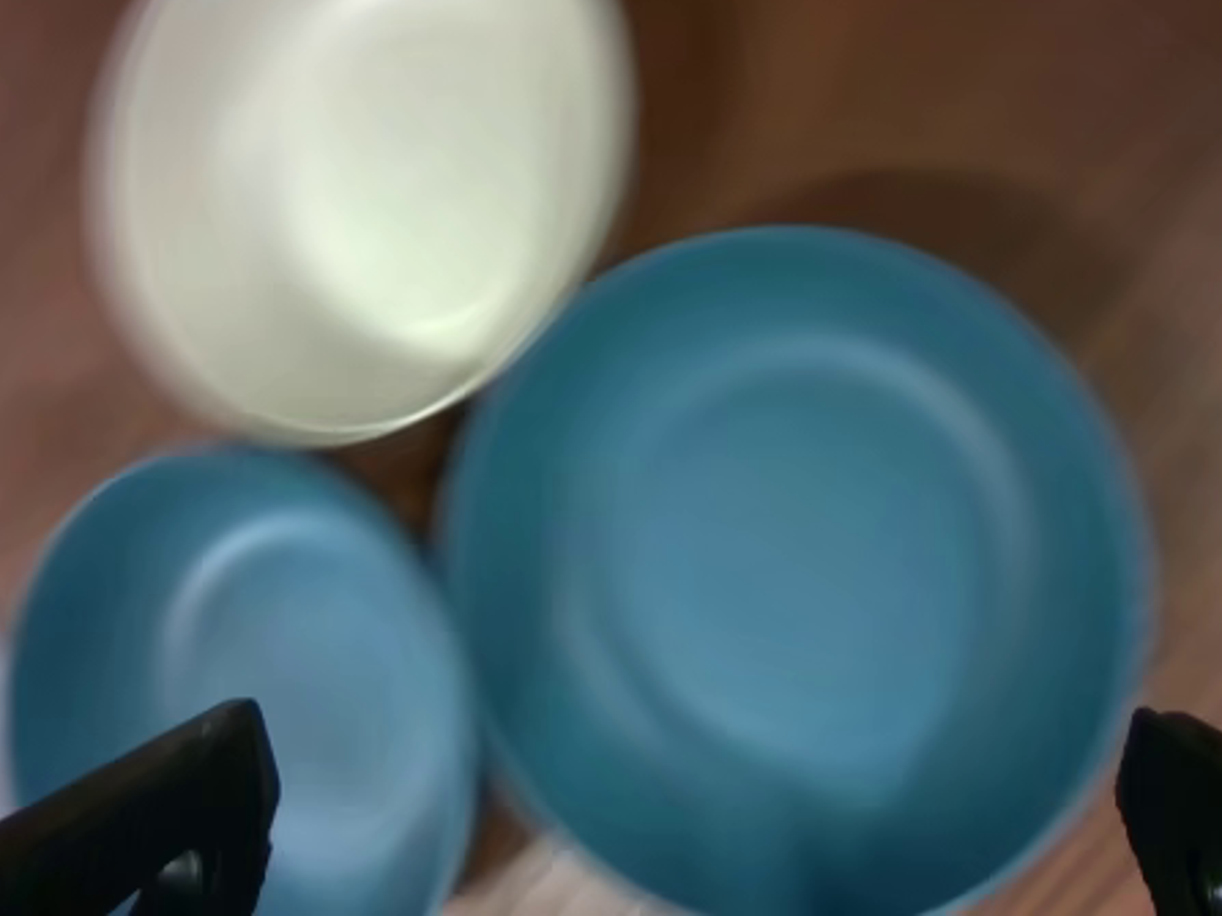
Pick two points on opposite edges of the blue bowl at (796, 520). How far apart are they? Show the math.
Real size ≈ 20.5 cm
Opposite edges: (450, 577), (1150, 563)
Size in pixels = sqrt((1150 - 450)^2 + (577 - 563)^2) = 700 px
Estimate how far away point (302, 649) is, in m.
0.35
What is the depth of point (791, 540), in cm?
29.7
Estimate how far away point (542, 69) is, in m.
0.33
